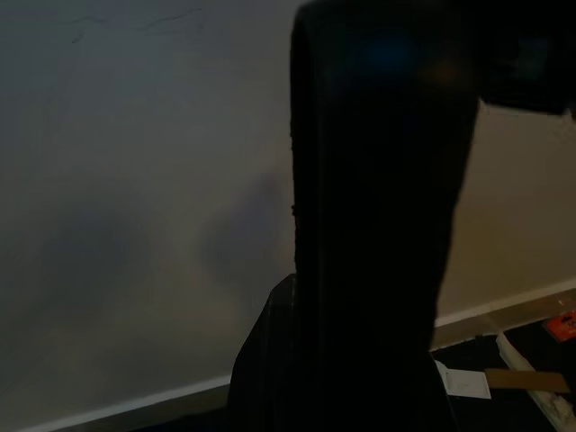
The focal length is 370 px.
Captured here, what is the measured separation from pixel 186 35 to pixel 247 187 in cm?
16.5

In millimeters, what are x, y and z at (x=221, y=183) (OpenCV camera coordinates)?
(-76, -34, 399)

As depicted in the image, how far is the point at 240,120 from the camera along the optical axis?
35.8 cm

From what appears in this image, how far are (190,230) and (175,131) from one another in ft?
0.416

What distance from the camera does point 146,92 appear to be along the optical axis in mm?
323

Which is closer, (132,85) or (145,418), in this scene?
(132,85)

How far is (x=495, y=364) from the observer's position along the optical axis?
0.699m

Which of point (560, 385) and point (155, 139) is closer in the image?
point (155, 139)

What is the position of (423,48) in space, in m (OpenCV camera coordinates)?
(0.018, -0.022, 0.049)

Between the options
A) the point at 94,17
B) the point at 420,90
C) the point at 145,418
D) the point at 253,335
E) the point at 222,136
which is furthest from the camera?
the point at 145,418

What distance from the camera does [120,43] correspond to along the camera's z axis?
294mm

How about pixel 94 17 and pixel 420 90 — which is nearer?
pixel 420 90

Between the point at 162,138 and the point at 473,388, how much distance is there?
0.689 metres

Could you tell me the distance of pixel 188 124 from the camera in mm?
350

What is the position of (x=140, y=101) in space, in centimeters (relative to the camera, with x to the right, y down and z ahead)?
(-13.4, -10.1, 32.6)

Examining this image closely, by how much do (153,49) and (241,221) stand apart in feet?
0.678

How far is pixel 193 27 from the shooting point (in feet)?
0.978

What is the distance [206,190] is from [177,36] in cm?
15.7

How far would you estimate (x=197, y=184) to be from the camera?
1.292 feet

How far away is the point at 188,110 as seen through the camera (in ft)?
1.119

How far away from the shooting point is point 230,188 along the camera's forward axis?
1.335 feet

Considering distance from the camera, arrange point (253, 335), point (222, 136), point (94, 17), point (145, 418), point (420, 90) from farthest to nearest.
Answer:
point (145, 418)
point (222, 136)
point (94, 17)
point (253, 335)
point (420, 90)

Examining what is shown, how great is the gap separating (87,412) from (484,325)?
29.35 inches
